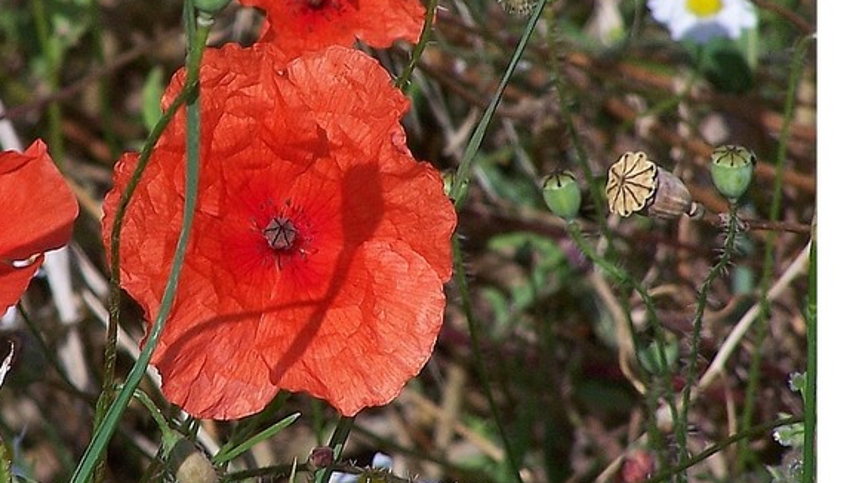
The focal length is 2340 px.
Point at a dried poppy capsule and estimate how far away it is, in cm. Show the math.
Location: (647, 190)
Edge pixels: (606, 174), (702, 211)
Apparent span = sqrt((702 - 606)**2 + (211 - 174)**2) = 103 px
Physical span ~ 2.1 cm
Distance from the camera = focal length * physical span / apparent span = 2340 * 2.1 / 103 = 47.7 cm
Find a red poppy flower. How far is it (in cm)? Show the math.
Location: (289, 237)
Edge pixels: (286, 388), (292, 57)
Apparent span = sqrt((292 - 286)**2 + (388 - 57)**2) = 331 px
Physical span ~ 6.2 cm
Distance from the camera = focal length * physical span / apparent span = 2340 * 6.2 / 331 = 43.8 cm
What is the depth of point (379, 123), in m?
0.430
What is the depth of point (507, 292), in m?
0.635
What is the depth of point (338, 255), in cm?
44.3
